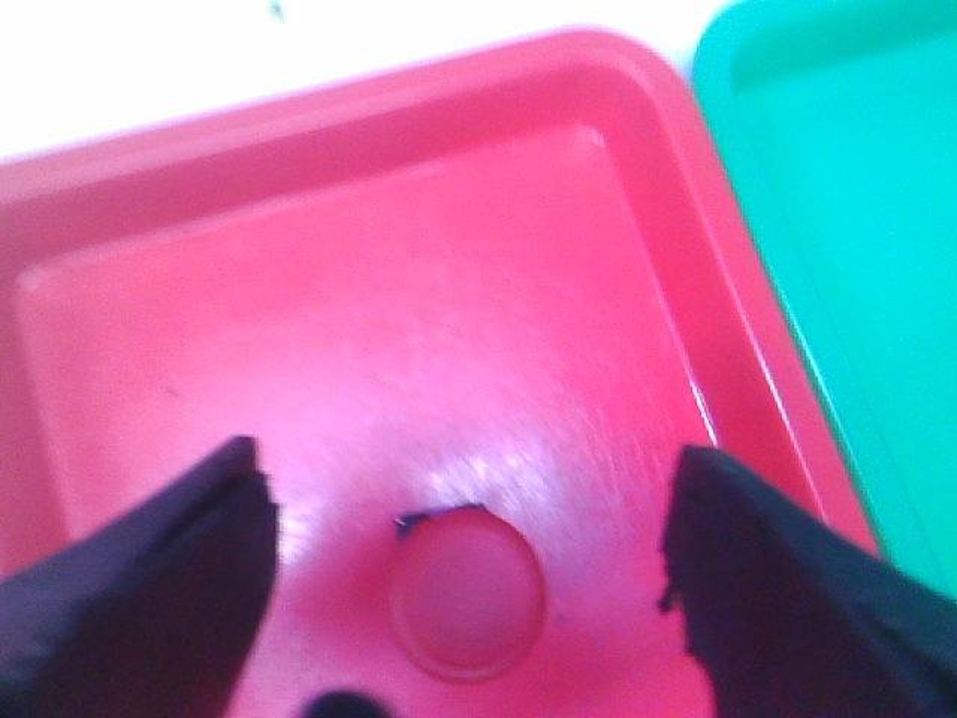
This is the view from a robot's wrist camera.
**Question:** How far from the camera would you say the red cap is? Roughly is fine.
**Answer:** 17 cm.

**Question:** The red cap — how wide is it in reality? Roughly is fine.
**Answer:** 4 cm.

